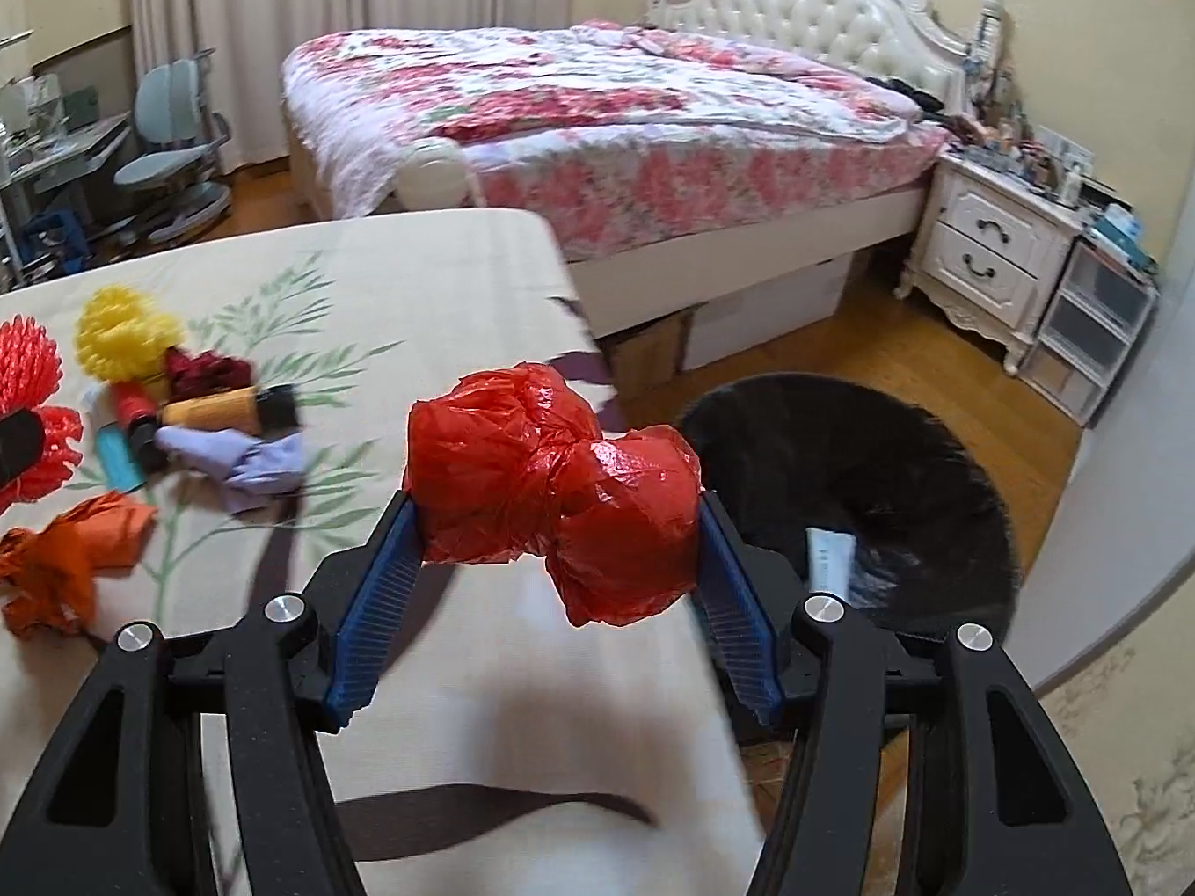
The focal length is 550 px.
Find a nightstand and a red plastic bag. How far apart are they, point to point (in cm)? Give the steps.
Nightstand: pixel (987, 255), depth ≈ 129.2 cm
Red plastic bag: pixel (513, 469), depth ≈ 11.4 cm
Offset in the image plane ≈ 141.9 cm
Depth offset = 129.2 − 11.4 = 117.8 cm
Distance = √(offset in the image plane² + depth offset²) = √(141.9² + 117.8²) = 184.4 cm
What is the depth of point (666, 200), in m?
0.874
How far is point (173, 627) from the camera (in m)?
0.153
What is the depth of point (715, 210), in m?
0.954
